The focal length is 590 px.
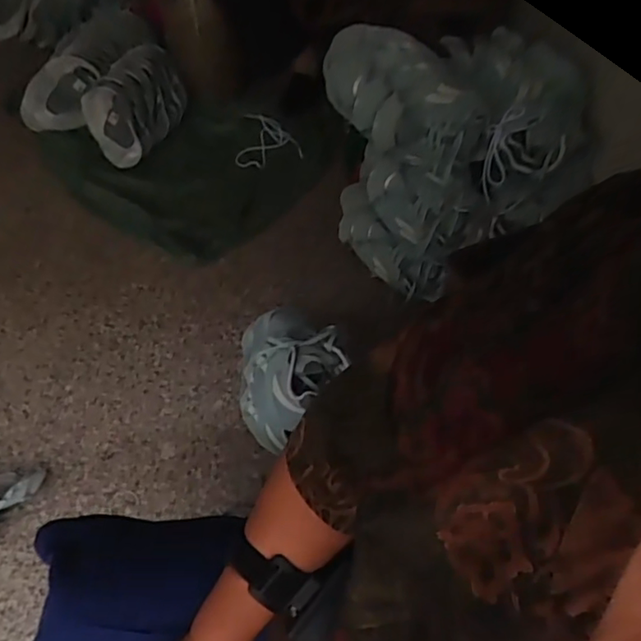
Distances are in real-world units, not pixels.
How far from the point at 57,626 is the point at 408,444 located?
1.200 feet

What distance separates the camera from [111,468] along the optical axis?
3.308 ft

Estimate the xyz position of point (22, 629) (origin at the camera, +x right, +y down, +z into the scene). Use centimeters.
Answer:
(-43.8, 45.5, 86.4)

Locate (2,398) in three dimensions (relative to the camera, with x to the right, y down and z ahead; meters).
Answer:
(-0.593, 0.146, 1.093)

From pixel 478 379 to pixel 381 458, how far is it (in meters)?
0.139

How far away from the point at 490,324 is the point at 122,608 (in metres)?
0.399

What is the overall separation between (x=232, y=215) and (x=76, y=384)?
585 mm

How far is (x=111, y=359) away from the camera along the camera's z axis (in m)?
1.142

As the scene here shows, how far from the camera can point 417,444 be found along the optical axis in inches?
12.18

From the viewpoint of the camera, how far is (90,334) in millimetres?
1179

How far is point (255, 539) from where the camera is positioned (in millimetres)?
436

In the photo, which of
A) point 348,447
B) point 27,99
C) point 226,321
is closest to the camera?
point 348,447

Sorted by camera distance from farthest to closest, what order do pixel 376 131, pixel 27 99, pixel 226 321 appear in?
pixel 27 99 → pixel 226 321 → pixel 376 131

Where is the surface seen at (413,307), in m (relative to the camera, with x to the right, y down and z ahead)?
(0.192, -0.026, 1.210)

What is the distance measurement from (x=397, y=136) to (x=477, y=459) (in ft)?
2.699

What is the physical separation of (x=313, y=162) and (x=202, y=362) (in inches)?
25.70

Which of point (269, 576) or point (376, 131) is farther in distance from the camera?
point (376, 131)

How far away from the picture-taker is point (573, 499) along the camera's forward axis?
0.764 ft

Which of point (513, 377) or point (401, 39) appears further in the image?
point (401, 39)

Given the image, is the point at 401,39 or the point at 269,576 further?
the point at 401,39

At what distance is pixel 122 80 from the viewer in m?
1.492

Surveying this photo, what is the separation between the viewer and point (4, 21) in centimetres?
187.1

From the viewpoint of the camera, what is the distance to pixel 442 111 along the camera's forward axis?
101.3cm
